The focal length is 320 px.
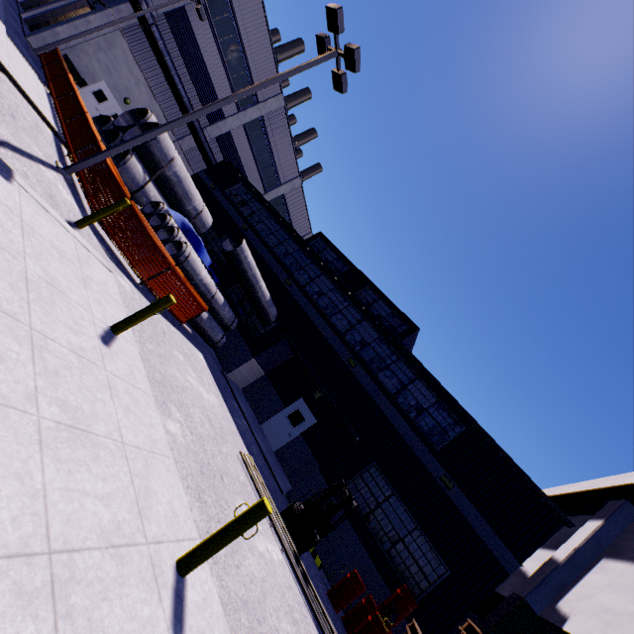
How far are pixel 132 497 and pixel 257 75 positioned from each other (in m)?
31.3

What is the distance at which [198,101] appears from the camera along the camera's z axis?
24969mm

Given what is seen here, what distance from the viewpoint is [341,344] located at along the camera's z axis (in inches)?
608

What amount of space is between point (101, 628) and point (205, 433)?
5500mm

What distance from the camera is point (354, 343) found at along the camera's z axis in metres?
15.5

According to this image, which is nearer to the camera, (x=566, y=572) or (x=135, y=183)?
(x=566, y=572)

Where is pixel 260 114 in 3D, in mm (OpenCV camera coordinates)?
(-5006, -17804, 27859)

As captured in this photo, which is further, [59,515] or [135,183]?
[135,183]

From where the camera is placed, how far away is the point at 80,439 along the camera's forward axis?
3420mm

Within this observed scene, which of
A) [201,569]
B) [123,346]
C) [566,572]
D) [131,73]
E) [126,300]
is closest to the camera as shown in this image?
[201,569]

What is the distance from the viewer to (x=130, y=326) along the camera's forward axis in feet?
19.2

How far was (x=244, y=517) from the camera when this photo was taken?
383 cm

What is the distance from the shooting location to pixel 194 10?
21.4 m

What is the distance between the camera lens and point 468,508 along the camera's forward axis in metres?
11.2

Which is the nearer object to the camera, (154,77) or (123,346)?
(123,346)

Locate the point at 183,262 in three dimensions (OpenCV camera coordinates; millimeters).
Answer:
(-5146, -2123, 12242)

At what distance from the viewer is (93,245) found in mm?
8164

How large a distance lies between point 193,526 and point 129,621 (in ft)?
6.16

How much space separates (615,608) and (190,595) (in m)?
10.7

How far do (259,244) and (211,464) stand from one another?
605 inches

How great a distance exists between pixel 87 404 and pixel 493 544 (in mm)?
12752

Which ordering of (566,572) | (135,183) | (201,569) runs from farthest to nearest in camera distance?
(135,183) > (566,572) > (201,569)

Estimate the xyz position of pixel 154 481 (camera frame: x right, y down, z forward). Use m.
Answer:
(-2.18, 2.21, 4.25)
